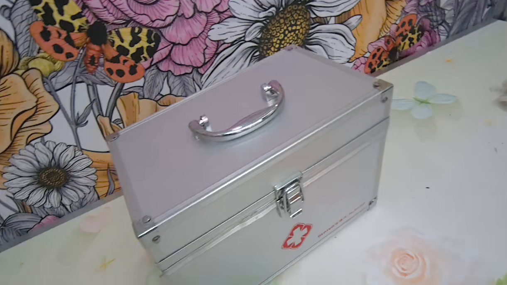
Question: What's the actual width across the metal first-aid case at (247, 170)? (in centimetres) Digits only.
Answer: 24.2

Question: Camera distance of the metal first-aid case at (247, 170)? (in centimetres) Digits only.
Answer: 21.6

